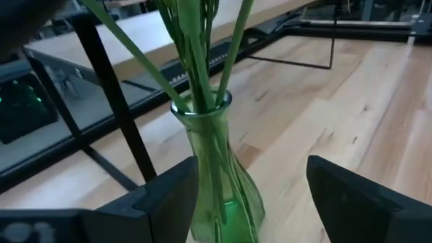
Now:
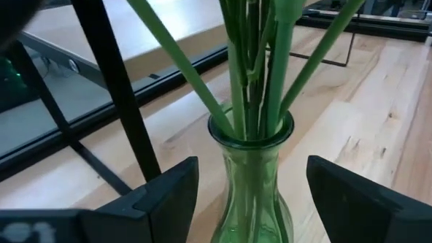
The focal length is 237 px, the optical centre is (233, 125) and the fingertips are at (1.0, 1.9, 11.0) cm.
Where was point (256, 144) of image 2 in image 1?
[205, 112]
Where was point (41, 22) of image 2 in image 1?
[54, 45]
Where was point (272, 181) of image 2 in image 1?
[225, 145]
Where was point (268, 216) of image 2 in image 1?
[229, 184]
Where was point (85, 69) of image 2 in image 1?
[86, 75]
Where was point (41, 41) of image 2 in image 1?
[53, 57]
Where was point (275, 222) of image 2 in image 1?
[236, 189]
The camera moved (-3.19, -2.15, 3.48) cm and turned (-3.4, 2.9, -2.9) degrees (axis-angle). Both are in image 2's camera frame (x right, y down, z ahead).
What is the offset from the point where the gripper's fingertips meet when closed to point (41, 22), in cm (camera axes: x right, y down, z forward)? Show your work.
Match in image 1: (54, 45)
Lens distortion: small
Without the rotation = (54, 45) rotated by (3.4, -2.9, 2.9) degrees = (35, 15)
Disparity in y = 15 - 22 = -7 px, too small to triangulate
Estimated depth ≈ 16.9 cm
Right of the camera ≈ -13.9 cm
Down from the camera ≈ -7.4 cm
From the fingertips = (right, down, depth) - fingertips = (-13.9, -7.4, 16.9) - (1.0, 1.9, 11.0) = (-14.9, -9.3, 5.9) cm
If I closed now, would that point be between the fingertips? no
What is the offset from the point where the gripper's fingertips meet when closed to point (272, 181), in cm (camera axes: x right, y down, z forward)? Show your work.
Match in image 1: (225, 145)
Lens distortion: small
Without the rotation = (225, 145) rotated by (3.4, -2.9, 2.9) degrees = (212, 130)
Disparity in x = 212 - 272 = -60 px
Pixels from centre = 212 - 233 = -21 px
Depth = (focal length × move right - pixels from centre × move ahead) / disparity = (237 × (-3.19) - (-21) × 3.48) / (-60) = (-756.03 - (-73.08)) / (-60) = -682.95 / (-60) = 11.4 cm
Right of the camera = (x - centre x) × depth / focal length = (272 - 233) × 11.4 / 237 = 1.9 cm
Down from the camera = (y - centre y) × depth / focal length = (181 - 125) × 11.4 / 237 = 2.7 cm
From the fingertips = (right, down, depth) - fingertips = (1.9, 2.7, 11.4) - (1.0, 1.9, 11.0) = (0.9, 0.8, 0.4) cm
If I closed now, would that point be between the fingertips? yes
